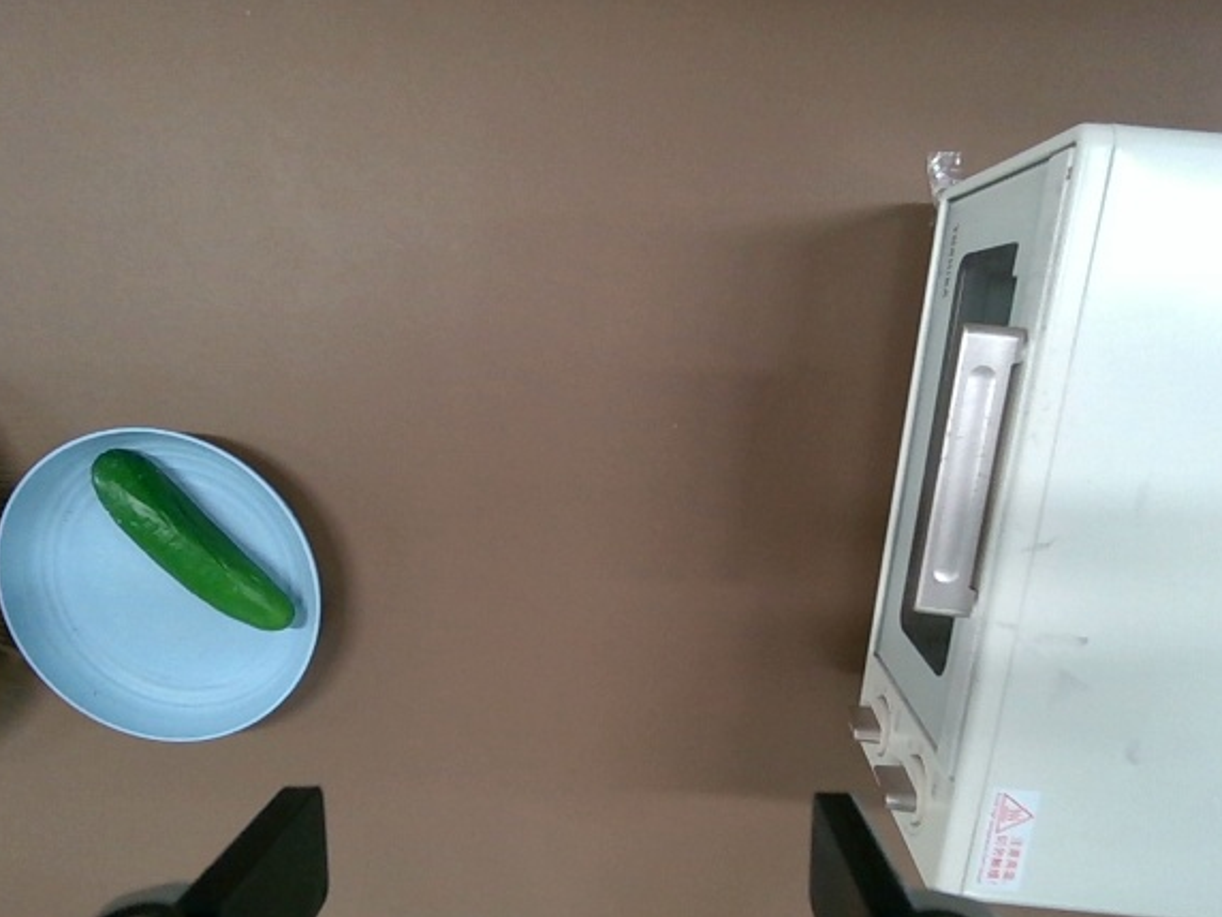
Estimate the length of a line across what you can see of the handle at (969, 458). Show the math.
Physical span ≈ 13.2 cm
Edges: (940, 613), (995, 327)
Span in the image = sqrt((995 - 940)^2 + (613 - 327)^2) = 291 px
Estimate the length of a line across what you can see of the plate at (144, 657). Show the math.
Physical span ≈ 22.4 cm
Edges: (158, 430), (158, 738)
Span in the image = 738 - 430 = 308 px
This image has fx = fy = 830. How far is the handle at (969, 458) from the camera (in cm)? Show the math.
Distance from the camera = focal length * physical span / span in the image = 830 * 13.2 / 291 = 37.6 cm
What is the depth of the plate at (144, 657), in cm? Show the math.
Distance from the camera = focal length * physical span / span in the image = 830 * 22.4 / 308 = 60.4 cm
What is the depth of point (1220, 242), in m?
0.329
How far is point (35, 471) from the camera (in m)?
0.546
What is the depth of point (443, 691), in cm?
60.4
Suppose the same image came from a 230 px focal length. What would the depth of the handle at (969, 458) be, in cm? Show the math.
Distance from the camera = focal length * physical span / span in the image = 230 * 13.2 / 291 = 10.4 cm
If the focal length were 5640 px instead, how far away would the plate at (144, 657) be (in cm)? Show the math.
Distance from the camera = focal length * physical span / span in the image = 5640 * 22.4 / 308 = 410.2 cm
